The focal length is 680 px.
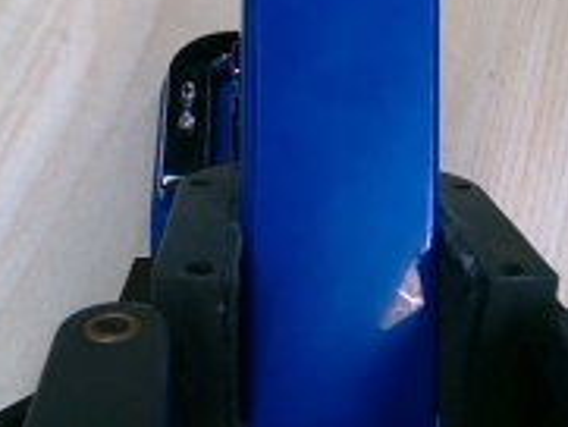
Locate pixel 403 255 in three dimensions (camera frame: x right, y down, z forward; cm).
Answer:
(1.5, 0.5, 8.7)

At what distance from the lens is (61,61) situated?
0.561ft

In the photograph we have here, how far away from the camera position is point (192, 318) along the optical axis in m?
0.077

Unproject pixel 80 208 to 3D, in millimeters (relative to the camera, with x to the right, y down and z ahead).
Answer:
(-46, -1, 155)

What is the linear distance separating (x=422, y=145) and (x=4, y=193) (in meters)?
0.105

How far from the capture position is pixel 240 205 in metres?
0.090

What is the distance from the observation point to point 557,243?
166 millimetres

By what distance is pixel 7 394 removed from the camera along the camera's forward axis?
0.448 ft

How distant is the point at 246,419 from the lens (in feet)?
0.282

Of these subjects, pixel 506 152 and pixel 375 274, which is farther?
pixel 506 152

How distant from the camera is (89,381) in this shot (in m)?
0.065

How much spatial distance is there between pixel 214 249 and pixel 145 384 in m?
0.023

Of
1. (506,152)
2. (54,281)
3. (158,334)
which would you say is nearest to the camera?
(158,334)

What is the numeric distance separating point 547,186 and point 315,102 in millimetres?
105

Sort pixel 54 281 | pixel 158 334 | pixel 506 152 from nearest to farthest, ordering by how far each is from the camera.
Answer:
1. pixel 158 334
2. pixel 54 281
3. pixel 506 152

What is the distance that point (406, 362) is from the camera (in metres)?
0.086

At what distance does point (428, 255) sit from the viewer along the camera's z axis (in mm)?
88

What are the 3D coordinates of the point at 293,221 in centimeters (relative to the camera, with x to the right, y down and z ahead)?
(0.1, 0.1, 8.7)

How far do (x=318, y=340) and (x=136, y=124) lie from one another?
9.7 cm

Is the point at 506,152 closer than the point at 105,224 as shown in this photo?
No

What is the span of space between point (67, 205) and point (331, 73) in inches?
3.48

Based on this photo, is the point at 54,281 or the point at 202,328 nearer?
the point at 202,328
